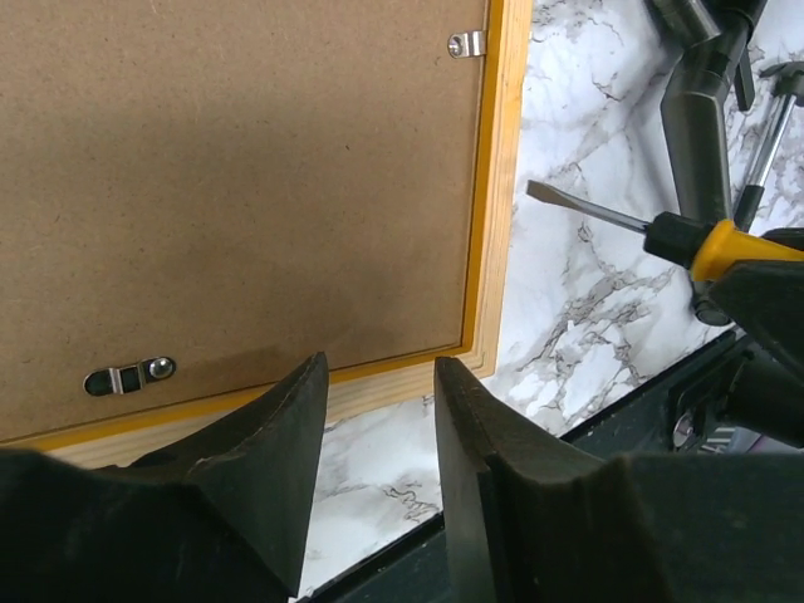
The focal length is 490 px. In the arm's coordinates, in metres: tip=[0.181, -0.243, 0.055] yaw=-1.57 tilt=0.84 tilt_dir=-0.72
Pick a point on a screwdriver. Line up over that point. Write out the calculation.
Screwdriver: pixel (707, 250)
Going straight down, the gripper lands at: (335, 341)
Offset right in the picture ≈ 0.068 m
Offset up in the picture ≈ 0.038 m
Picture right, in the arm's axes = (cos(yaw), sin(yaw)) = (cos(-1.57), sin(-1.57)) = (0.001, -1.000)
Picture up, in the arm's axes = (-sin(yaw), cos(yaw)) = (1.000, 0.001)
Move = offset right · picture right + offset up · picture up = 0.068 · (0.001, -1.000) + 0.038 · (1.000, 0.001) = (0.038, -0.068) m
Target = tip + move = (0.181, -0.243) + (0.038, -0.068) = (0.219, -0.311) m
Distance to move = √(0.038² + (-0.068)²) = 0.078 m
Lined up to begin with (within 0.02 m)? 0.078 ≥ 0.02, so no
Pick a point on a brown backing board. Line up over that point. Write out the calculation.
Brown backing board: pixel (239, 176)
Going straight down, the gripper lands at: (335, 341)
Offset right in the picture ≈ -0.029 m
Offset up in the picture ≈ 0.057 m
Picture right, in the arm's axes = (cos(yaw), sin(yaw)) = (cos(-1.57), sin(-1.57)) = (0.001, -1.000)
Picture up, in the arm's axes = (-sin(yaw), cos(yaw)) = (1.000, 0.001)
Move = offset right · picture right + offset up · picture up = -0.029 · (0.001, -1.000) + 0.057 · (1.000, 0.001) = (0.057, 0.029) m
Target = tip + move = (0.181, -0.243) + (0.057, 0.029) = (0.238, -0.214) m
Distance to move = √(0.057² + 0.029²) = 0.064 m
Lined up to begin with (within 0.02 m)? 0.064 ≥ 0.02, so no
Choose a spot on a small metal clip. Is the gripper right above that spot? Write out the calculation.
Small metal clip: pixel (467, 44)
Going straight down, the gripper lands at: (335, 341)
Offset right in the picture ≈ 0.054 m
Offset up in the picture ≈ 0.101 m
Picture right, in the arm's axes = (cos(yaw), sin(yaw)) = (cos(-1.57), sin(-1.57)) = (0.001, -1.000)
Picture up, in the arm's axes = (-sin(yaw), cos(yaw)) = (1.000, 0.001)
Move = offset right · picture right + offset up · picture up = 0.054 · (0.001, -1.000) + 0.101 · (1.000, 0.001) = (0.101, -0.054) m
Target = tip + move = (0.181, -0.243) + (0.101, -0.054) = (0.282, -0.297) m
Distance to move = √(0.101² + (-0.054)²) = 0.115 m
Lined up (within 0.02 m)? 0.115 ≥ 0.02, so no
